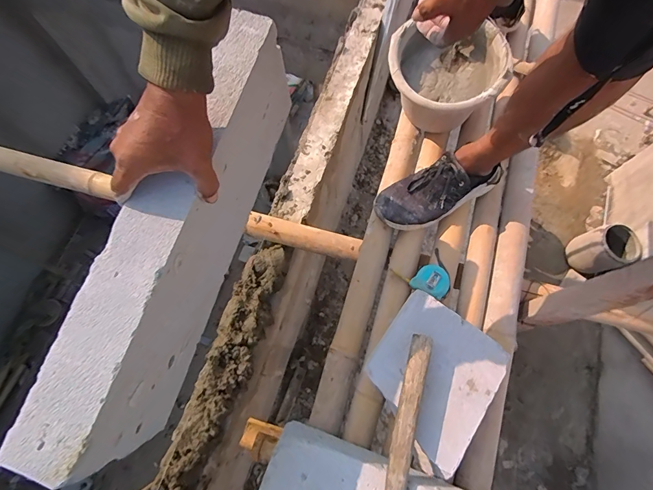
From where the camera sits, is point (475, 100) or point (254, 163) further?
point (475, 100)

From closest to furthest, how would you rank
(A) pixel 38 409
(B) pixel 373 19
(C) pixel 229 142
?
(A) pixel 38 409, (C) pixel 229 142, (B) pixel 373 19

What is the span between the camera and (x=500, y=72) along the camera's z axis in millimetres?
709

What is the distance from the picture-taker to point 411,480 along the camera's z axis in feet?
1.849

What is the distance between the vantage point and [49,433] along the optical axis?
38.3cm

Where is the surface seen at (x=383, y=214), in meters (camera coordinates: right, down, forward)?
(0.118, -0.063, 0.754)

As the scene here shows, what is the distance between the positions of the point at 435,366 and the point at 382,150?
1.207 metres

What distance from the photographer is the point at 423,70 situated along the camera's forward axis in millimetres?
783

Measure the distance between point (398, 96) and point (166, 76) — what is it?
5.194 ft

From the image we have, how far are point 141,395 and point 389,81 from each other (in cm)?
168.6

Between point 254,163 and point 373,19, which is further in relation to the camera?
point 373,19

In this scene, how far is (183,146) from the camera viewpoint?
0.387 meters

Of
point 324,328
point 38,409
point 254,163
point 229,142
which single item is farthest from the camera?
point 324,328

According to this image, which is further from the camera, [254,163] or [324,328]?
[324,328]

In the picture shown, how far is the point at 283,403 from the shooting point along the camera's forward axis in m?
1.316

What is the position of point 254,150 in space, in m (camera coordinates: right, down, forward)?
(-0.108, -0.144, 0.566)

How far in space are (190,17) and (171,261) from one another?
0.246m

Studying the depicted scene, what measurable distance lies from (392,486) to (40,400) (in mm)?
451

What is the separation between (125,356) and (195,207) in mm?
170

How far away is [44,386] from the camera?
392 mm

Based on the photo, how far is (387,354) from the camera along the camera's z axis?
632mm

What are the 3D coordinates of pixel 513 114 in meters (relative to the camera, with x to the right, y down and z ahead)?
(0.304, -0.212, 0.570)

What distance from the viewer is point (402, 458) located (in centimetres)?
55.3
